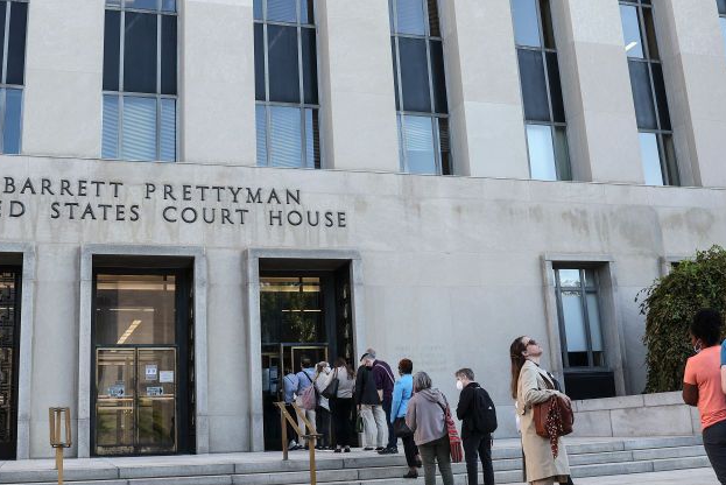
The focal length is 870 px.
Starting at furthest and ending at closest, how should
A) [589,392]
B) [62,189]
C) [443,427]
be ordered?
[589,392] → [62,189] → [443,427]

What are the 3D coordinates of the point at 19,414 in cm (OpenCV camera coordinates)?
(-636, 318, 1580)

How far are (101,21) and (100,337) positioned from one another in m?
6.77

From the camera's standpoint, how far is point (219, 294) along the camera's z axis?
17.7m

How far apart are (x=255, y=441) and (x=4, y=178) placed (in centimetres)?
716

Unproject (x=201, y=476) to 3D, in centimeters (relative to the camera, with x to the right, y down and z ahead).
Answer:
(-243, 349, 1298)

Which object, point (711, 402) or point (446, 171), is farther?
point (446, 171)

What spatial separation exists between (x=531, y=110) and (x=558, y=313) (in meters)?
5.01

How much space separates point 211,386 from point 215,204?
3.72 m

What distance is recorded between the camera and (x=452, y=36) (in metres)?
21.0

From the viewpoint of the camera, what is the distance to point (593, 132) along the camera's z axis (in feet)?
70.2

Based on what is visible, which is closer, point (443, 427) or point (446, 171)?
point (443, 427)

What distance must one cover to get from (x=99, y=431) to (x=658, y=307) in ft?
38.9

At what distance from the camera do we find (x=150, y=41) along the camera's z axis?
18.9 meters

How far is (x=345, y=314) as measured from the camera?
61.9 ft

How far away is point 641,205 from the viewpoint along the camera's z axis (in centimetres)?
2147

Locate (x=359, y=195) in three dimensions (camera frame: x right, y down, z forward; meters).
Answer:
(-0.09, -1.04, 19.08)

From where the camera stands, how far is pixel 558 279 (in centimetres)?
2071

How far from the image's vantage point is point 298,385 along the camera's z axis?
17.1m

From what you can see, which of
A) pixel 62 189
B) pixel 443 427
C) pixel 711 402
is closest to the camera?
pixel 711 402

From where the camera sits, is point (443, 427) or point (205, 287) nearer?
point (443, 427)

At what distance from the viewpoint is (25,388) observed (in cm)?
1596

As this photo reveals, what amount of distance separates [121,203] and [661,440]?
36.6 feet
